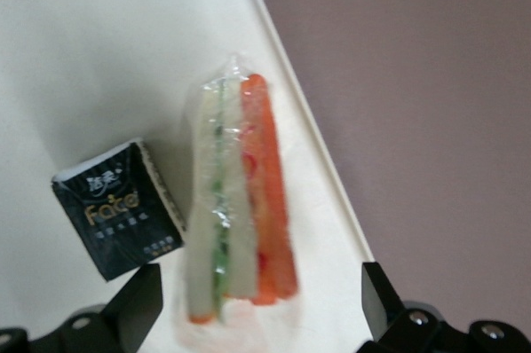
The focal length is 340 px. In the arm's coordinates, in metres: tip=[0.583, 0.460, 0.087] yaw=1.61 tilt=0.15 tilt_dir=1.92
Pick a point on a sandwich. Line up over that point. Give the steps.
Sandwich: at (239, 202)
Where the gripper would land: (259, 237)
Offset right in the image ≈ -0.011 m
Offset up in the image ≈ 0.020 m
Image right, in the arm's axes = (cos(yaw), sin(yaw)) = (cos(1.61), sin(1.61)) = (-0.039, 0.999)
Image up, in the arm's axes = (-sin(yaw), cos(yaw)) = (-0.999, -0.039)
Move = offset right × image right + offset up × image up = -0.011 × (-0.039, 0.999) + 0.020 × (-0.999, -0.039) = (-0.020, -0.012) m
Target = tip + move = (0.583, 0.460) + (-0.020, -0.012) = (0.563, 0.448) m
Length of the move = √((-0.020)² + (-0.012)²) = 0.023 m
Lined up before the move (within 0.02 m)? 0.023 ≥ 0.02, so no
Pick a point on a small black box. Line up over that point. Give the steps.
Small black box: at (119, 209)
Where the gripper would land: (259, 237)
Offset right in the image ≈ -0.081 m
Offset up in the image ≈ 0.015 m
Image right, in the arm's axes = (cos(yaw), sin(yaw)) = (cos(1.61), sin(1.61)) = (-0.039, 0.999)
Image up, in the arm's axes = (-sin(yaw), cos(yaw)) = (-0.999, -0.039)
Move = offset right × image right + offset up × image up = -0.081 × (-0.039, 0.999) + 0.015 × (-0.999, -0.039) = (-0.012, -0.082) m
Target = tip + move = (0.583, 0.460) + (-0.012, -0.082) = (0.571, 0.378) m
Length of the move = √((-0.012)² + (-0.082)²) = 0.083 m
Lined up before the move (within 0.02 m)? 0.083 ≥ 0.02, so no
